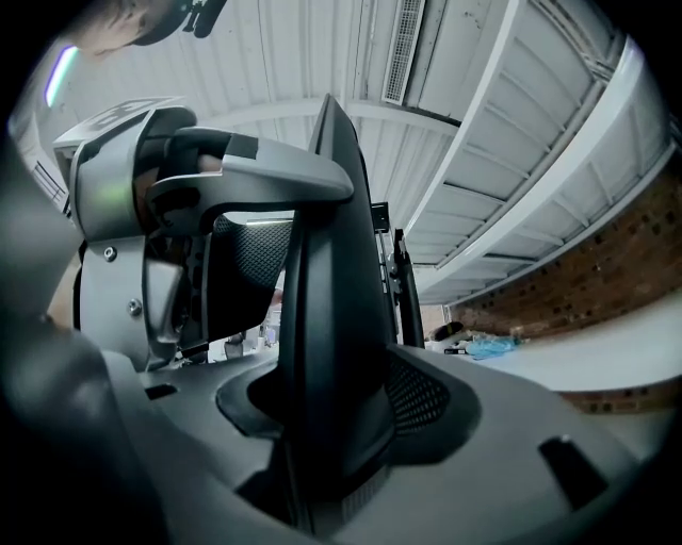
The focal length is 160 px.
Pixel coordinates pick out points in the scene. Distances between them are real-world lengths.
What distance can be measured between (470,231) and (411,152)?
3.459ft

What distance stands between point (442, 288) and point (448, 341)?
0.491 metres

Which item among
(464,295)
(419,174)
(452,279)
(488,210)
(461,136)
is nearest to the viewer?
(461,136)

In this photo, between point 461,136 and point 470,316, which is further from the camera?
point 470,316

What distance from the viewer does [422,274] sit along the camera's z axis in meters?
1.159

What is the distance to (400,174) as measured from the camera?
1.679 meters

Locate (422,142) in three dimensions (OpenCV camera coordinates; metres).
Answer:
(0.786, -1.283, 1.290)

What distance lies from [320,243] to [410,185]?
2.183 m

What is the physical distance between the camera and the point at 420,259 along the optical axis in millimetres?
1439

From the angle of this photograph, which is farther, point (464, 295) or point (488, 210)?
point (464, 295)

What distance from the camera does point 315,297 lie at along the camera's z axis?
0.086 m

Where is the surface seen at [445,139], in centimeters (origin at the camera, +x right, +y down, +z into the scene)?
(102.6, -130.7, 121.2)

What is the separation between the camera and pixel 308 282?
0.089 m

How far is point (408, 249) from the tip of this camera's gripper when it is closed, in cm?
129.2

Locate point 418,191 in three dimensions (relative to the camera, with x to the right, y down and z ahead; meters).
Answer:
(0.959, -1.013, 1.886)

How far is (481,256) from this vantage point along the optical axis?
0.471m

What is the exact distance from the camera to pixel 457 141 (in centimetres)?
47.3

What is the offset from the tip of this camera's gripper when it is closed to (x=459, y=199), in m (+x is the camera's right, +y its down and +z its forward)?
(0.661, -0.445, 0.655)

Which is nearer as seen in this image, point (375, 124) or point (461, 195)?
point (461, 195)

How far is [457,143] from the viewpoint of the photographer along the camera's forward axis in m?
0.478

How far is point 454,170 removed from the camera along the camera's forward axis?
1.985ft

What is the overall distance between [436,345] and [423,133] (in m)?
1.917

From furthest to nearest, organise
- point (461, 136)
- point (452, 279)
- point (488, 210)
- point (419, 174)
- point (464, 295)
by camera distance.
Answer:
point (419, 174) → point (464, 295) → point (488, 210) → point (452, 279) → point (461, 136)

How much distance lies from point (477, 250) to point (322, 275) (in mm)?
599

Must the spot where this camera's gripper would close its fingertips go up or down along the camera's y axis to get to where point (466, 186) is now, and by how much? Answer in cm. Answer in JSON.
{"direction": "up", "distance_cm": 49.0}

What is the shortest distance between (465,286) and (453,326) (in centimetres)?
38.8
